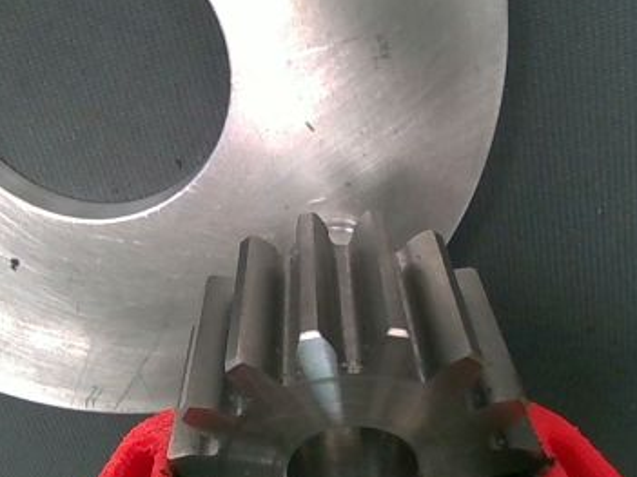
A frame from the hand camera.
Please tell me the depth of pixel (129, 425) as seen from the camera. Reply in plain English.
Along the camera's viewing axis, pixel (129, 425) is 5.8 inches out.
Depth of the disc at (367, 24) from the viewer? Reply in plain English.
The disc at (367, 24) has a depth from the camera of 4.2 inches.
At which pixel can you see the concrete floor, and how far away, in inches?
The camera can't see the concrete floor from here.
